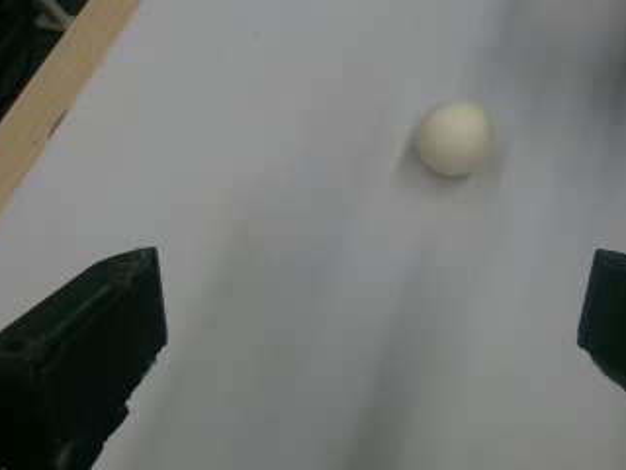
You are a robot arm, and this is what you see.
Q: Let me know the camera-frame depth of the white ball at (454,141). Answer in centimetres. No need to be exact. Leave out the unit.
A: 22
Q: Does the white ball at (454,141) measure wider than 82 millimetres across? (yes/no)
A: no
